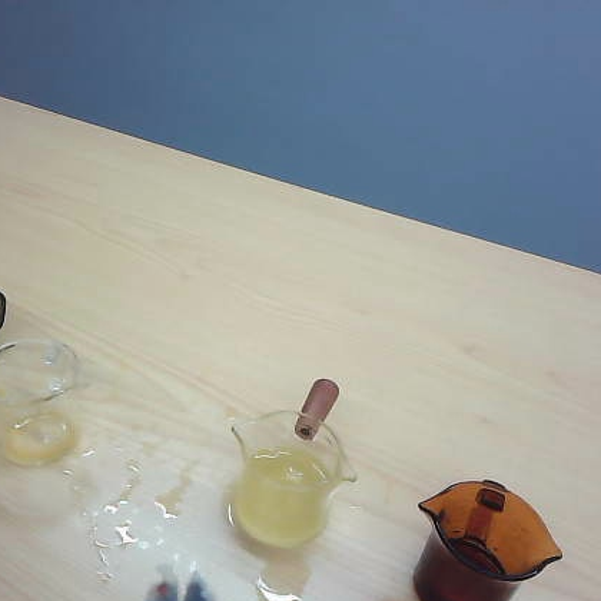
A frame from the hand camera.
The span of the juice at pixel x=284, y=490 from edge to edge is 55 mm.
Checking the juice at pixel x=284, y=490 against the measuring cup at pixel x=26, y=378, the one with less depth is the juice.
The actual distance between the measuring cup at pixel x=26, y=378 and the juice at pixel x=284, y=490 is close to 219 mm.
